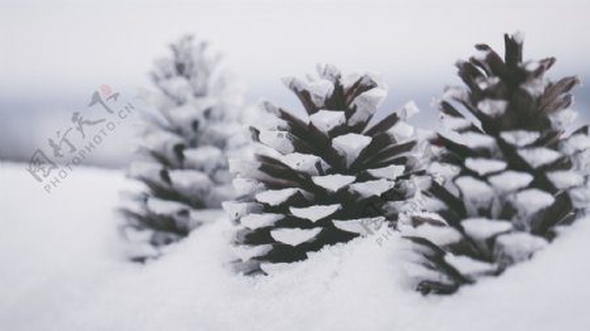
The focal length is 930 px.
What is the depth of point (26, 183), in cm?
41.7
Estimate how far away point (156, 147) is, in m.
0.339
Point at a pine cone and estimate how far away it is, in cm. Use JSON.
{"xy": [184, 147], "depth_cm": 34.2}
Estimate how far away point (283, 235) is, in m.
0.271
